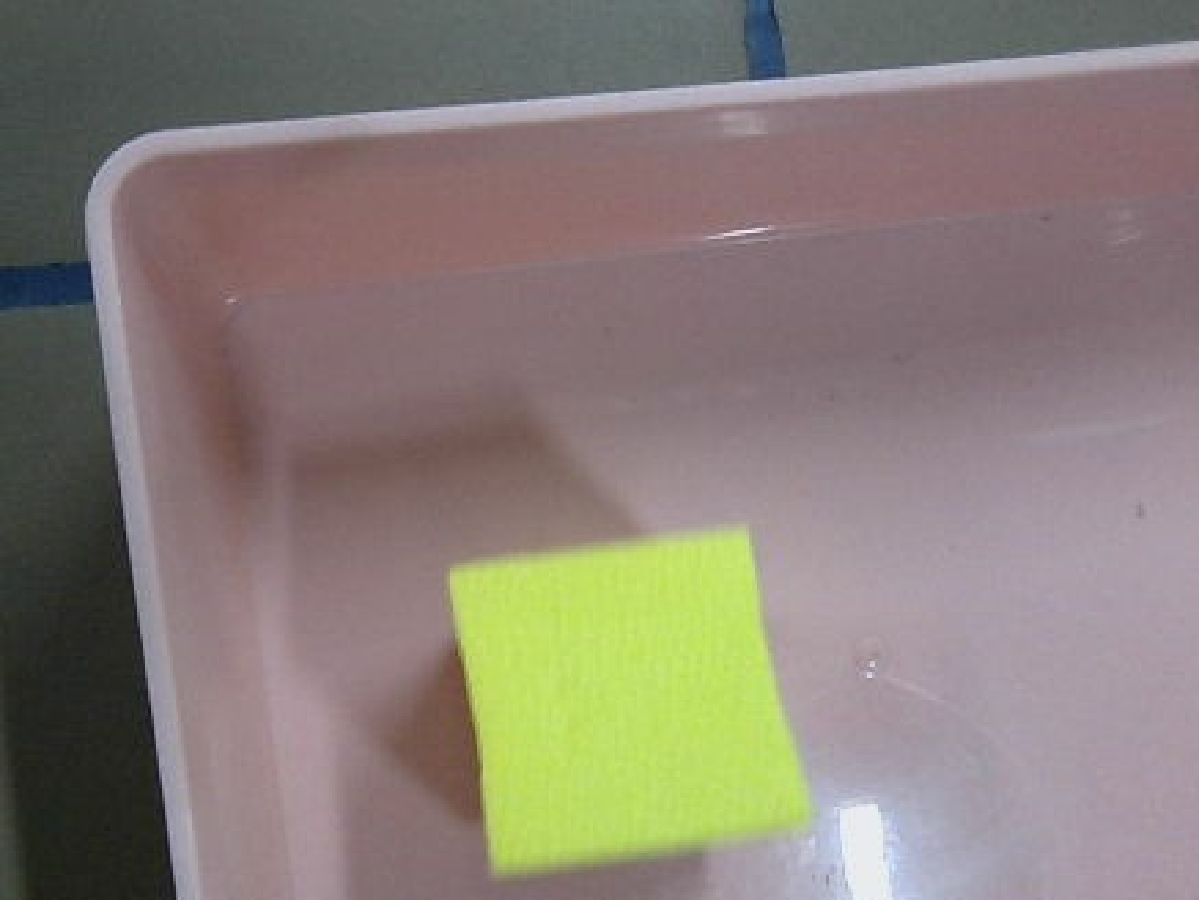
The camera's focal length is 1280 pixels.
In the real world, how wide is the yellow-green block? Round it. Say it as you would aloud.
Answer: Six centimetres
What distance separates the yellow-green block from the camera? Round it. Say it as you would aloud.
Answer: Twenty-six centimetres
